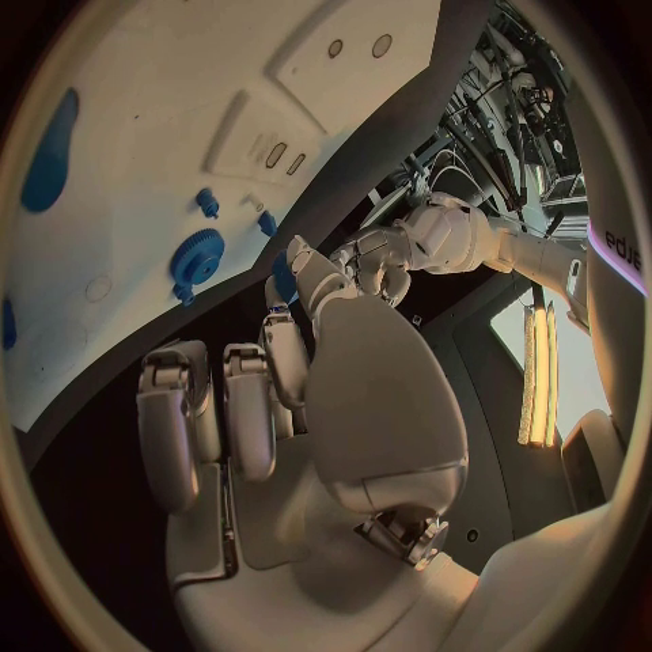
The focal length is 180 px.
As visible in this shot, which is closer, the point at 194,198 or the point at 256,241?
the point at 194,198

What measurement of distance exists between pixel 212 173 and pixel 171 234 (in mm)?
54

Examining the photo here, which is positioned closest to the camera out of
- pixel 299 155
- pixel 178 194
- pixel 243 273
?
pixel 178 194

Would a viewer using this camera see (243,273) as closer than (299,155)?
No

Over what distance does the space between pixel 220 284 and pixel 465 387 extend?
6.552 ft

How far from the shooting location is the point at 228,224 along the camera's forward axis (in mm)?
171

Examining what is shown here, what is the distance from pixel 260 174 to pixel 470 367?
2.173 m

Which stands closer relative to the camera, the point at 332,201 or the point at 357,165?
the point at 357,165

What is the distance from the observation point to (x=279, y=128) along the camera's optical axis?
4.16 inches

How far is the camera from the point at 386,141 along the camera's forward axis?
268 millimetres

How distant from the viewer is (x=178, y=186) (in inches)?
3.41

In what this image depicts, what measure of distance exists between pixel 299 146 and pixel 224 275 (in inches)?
7.49

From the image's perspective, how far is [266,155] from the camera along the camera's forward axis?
4.76 inches

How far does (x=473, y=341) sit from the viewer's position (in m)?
1.711

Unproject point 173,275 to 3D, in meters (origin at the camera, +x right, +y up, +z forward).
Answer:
(-0.141, 0.039, 0.141)

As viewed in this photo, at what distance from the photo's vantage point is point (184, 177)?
0.085 metres

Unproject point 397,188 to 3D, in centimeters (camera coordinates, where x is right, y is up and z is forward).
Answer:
(66.7, 95.5, 134.0)

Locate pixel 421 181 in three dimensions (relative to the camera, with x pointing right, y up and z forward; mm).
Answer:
(759, 866, 1089)

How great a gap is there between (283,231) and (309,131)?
19.9 centimetres

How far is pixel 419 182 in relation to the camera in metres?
1.110

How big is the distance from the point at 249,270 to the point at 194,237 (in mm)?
219

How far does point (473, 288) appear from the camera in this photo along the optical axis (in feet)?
7.615

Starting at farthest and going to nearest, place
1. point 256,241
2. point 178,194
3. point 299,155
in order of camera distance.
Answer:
point 256,241, point 299,155, point 178,194
